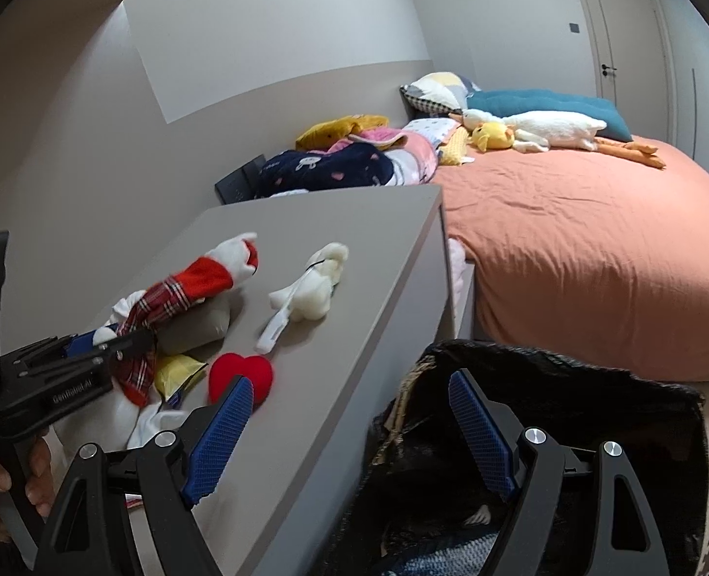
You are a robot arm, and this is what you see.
Seen from the camera, of pixel column 177, row 406 and pixel column 222, row 536 the further one is pixel column 177, row 406.
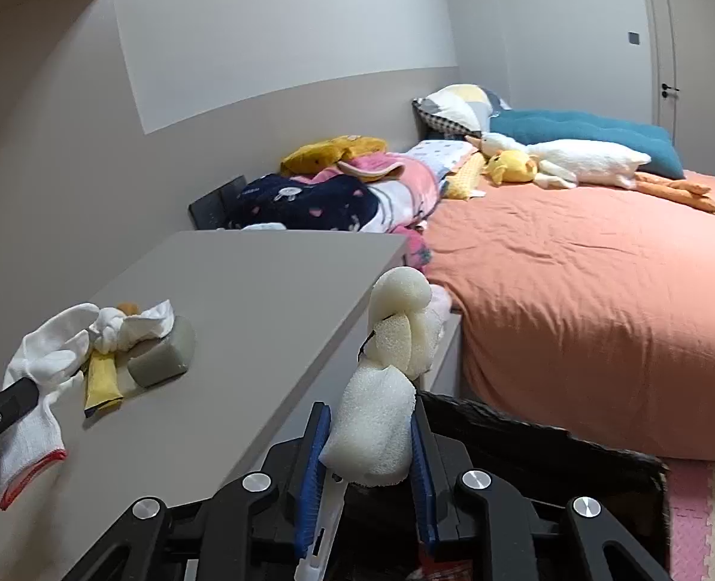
Seen from the camera, of pixel column 187, row 395 and pixel column 408, row 357 the further one is pixel column 187, row 395.
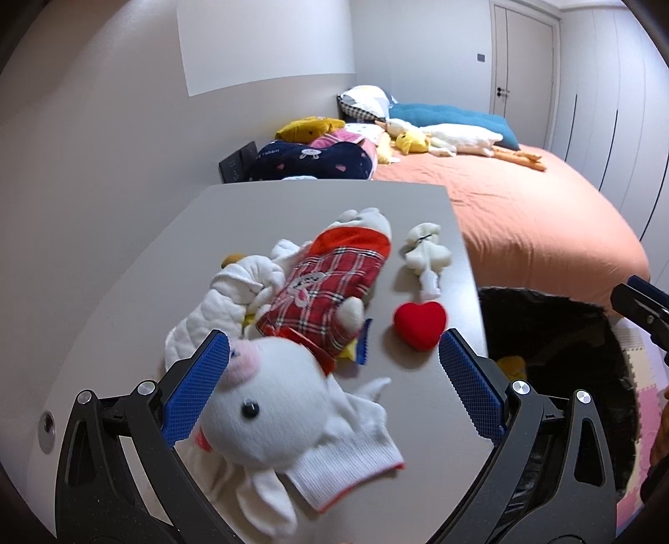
Seen from the camera, of pixel column 274, row 313 and pixel column 473, row 321 the further one is pixel column 473, row 321.
